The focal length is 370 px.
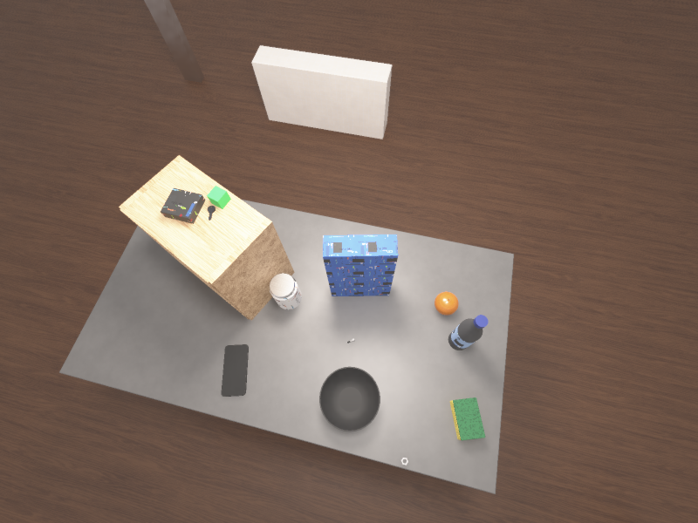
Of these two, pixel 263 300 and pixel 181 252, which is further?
pixel 263 300

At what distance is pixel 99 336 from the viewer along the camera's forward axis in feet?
3.708

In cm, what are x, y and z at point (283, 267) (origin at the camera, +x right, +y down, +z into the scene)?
(-19.6, 1.7, 109.9)

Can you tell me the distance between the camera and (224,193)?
2.915 feet

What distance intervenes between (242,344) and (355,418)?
1.285 ft

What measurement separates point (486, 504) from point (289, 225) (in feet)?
4.585

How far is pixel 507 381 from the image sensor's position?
171.9cm

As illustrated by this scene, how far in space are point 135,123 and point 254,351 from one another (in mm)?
2100

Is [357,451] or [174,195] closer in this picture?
[174,195]

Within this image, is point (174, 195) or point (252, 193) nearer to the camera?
point (174, 195)

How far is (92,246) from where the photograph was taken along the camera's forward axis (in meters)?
2.069

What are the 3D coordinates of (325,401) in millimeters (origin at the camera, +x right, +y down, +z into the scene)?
(-66, 383, 1010)

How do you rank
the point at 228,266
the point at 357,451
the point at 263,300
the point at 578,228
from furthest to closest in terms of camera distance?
the point at 578,228 → the point at 263,300 → the point at 357,451 → the point at 228,266

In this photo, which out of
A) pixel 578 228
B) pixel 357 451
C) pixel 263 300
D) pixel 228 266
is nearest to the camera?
pixel 228 266

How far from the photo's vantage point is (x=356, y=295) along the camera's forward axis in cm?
115.4

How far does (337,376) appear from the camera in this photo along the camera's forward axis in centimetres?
103.6

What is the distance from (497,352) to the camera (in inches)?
42.39

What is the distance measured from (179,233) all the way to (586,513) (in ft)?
6.136

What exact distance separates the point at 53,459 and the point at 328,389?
1.499 metres

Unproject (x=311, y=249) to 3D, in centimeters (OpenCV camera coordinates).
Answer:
(-12.6, -3.9, 122.7)

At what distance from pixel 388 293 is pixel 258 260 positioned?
411 millimetres

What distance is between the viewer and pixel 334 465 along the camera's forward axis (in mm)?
1603

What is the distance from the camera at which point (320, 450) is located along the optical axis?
1.628 m
